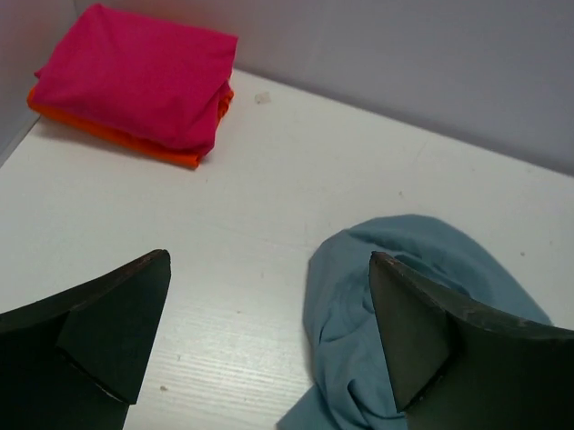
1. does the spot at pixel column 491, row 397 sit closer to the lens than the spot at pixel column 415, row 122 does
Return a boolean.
True
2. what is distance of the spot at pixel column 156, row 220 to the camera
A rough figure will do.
41 centimetres.
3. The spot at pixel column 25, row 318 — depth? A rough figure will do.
8 centimetres.
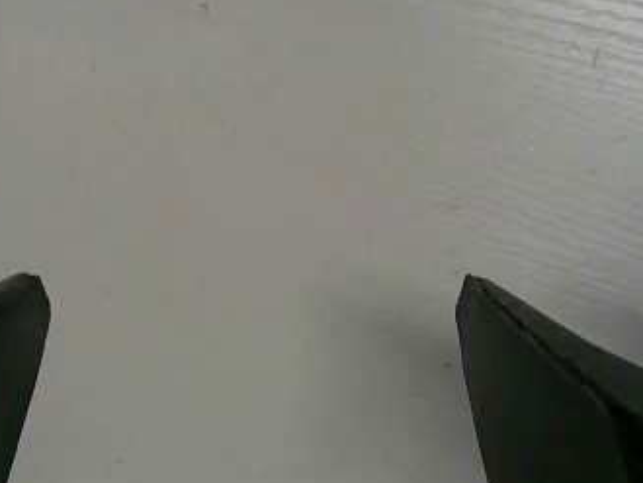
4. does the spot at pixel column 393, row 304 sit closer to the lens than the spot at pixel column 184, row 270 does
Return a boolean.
True
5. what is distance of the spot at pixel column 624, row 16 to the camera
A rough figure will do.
21 centimetres.
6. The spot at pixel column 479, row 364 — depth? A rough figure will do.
14 centimetres.
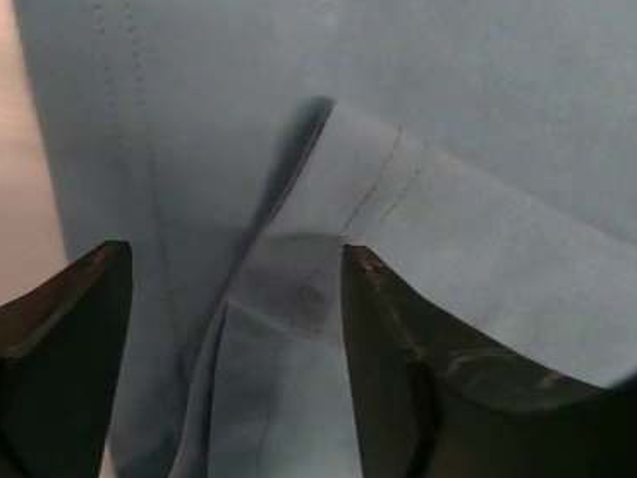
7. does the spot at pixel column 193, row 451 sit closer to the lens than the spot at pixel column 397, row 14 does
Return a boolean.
False
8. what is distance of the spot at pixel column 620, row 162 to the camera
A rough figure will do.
19 centimetres.
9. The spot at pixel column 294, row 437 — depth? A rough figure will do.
19 centimetres.
